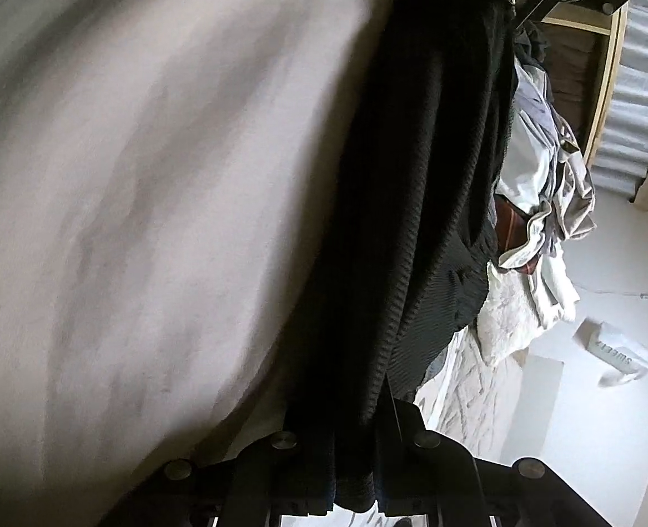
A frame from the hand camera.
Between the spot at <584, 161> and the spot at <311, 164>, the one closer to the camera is the spot at <311, 164>.
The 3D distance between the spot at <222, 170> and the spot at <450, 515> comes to 3 inches.
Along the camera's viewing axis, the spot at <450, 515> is 2 inches out.
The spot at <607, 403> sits 36 inches from the camera.
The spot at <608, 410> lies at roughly 36 inches from the camera.
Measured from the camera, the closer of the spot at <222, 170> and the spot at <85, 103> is the spot at <85, 103>.
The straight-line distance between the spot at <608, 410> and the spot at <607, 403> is 1 inch.
